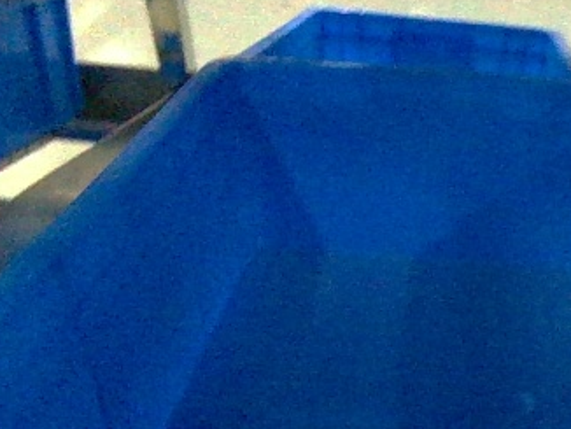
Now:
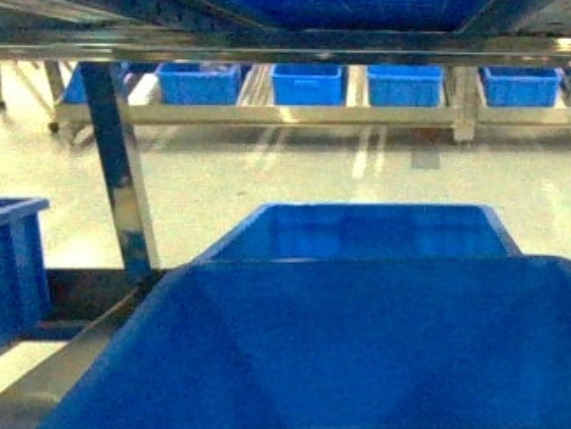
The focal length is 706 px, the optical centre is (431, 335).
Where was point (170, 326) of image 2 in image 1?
[205, 125]
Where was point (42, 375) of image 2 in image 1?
[70, 171]
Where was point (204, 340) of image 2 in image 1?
[240, 146]
